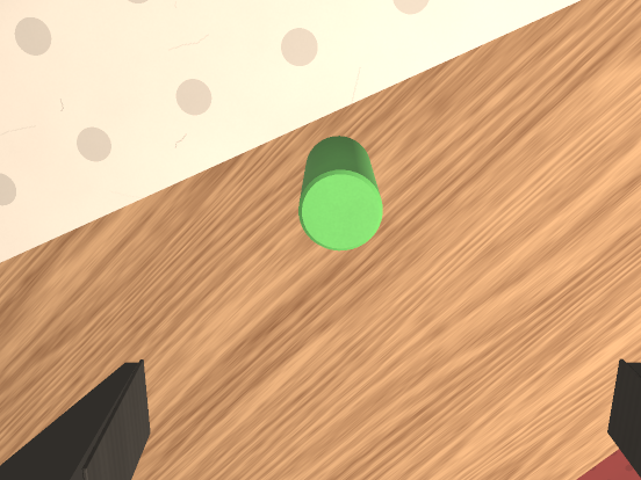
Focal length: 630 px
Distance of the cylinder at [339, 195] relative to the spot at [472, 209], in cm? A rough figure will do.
8
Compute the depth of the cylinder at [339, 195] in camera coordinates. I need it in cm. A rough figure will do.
18
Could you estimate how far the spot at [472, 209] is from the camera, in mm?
238
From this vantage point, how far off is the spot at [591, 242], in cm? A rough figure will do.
24
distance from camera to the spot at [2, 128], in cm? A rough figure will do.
23
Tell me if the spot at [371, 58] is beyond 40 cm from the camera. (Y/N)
N.
